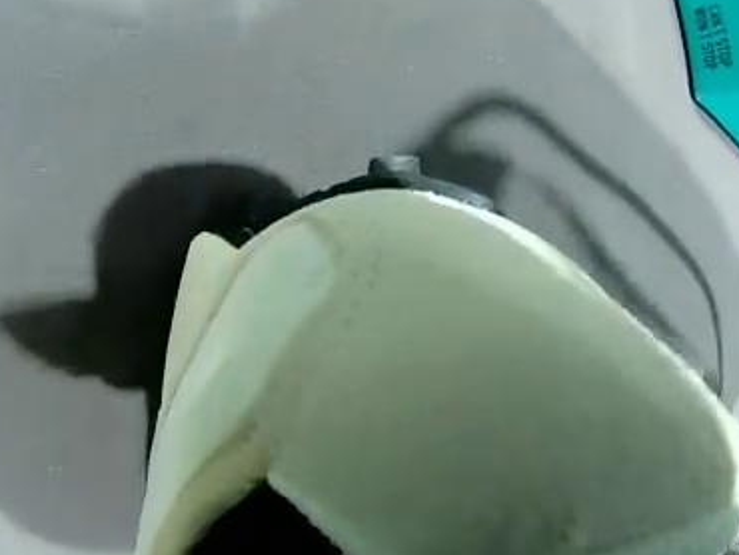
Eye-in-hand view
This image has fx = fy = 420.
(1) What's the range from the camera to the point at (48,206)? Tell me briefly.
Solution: Maybe 10.3 cm.
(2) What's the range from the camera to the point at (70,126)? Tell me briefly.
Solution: Roughly 10.2 cm from the viewpoint.
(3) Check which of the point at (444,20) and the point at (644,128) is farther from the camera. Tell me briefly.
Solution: I think the point at (644,128).
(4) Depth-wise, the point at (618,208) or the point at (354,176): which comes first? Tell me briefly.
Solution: The point at (354,176) is the nearer one.
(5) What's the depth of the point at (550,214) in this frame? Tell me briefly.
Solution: Depth: 16.4 cm.
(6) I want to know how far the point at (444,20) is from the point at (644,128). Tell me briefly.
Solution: Straight line: 13.0 cm.
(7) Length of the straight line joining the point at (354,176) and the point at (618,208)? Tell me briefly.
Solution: roughly 13.4 cm
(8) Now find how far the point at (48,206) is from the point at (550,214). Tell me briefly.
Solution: 18.5 cm
